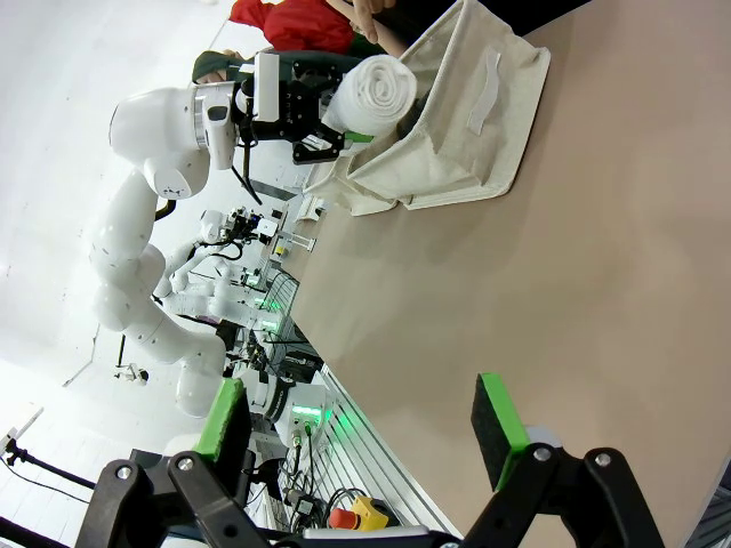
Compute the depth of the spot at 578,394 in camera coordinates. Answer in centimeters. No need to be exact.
27 centimeters.
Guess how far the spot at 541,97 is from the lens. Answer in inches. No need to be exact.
17 inches.
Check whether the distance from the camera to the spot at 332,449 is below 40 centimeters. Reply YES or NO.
NO.
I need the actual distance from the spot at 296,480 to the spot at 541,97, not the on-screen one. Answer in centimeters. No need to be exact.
110 centimeters.
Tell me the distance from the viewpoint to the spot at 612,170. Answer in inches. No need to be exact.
12 inches.
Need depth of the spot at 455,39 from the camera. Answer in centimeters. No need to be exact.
38 centimeters.
